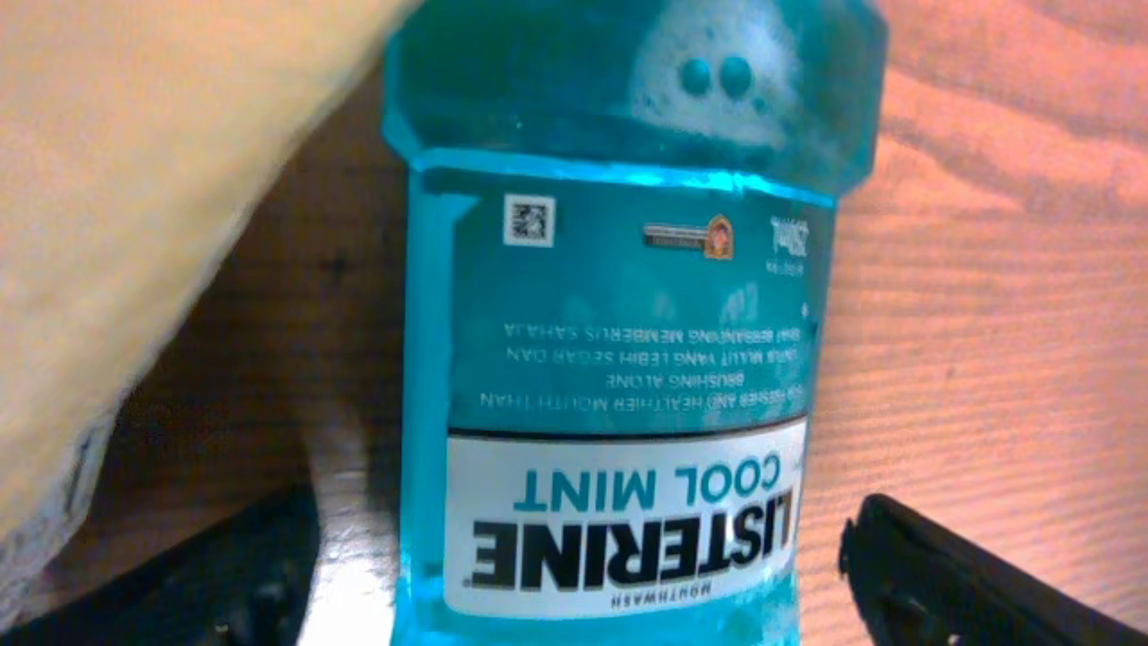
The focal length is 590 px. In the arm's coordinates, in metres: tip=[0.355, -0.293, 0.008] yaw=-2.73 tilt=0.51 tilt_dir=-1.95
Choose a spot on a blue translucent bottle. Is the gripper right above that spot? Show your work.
Blue translucent bottle: pixel (632, 137)
Going straight down, the gripper lands at: (572, 529)
Error right in the image ≈ -0.002 m
Error up in the image ≈ 0.058 m
Image right, in the arm's axes = (cos(yaw), sin(yaw)) = (cos(-2.73), sin(-2.73)) = (-0.916, -0.400)
Image up, in the arm's axes = (-sin(yaw), cos(yaw)) = (0.400, -0.916)
Move = error right * image right + error up * image up = -0.002 * (-0.916, -0.400) + 0.058 * (0.400, -0.916) = (0.025, -0.052) m
New position = tip + move = (0.355, -0.293) + (0.025, -0.052) = (0.380, -0.345) m
Length of the move = sqrt(0.025^2 + (-0.052)^2) = 0.058 m
Lined up (within 0.02 m)? 0.058 >= 0.02, so no
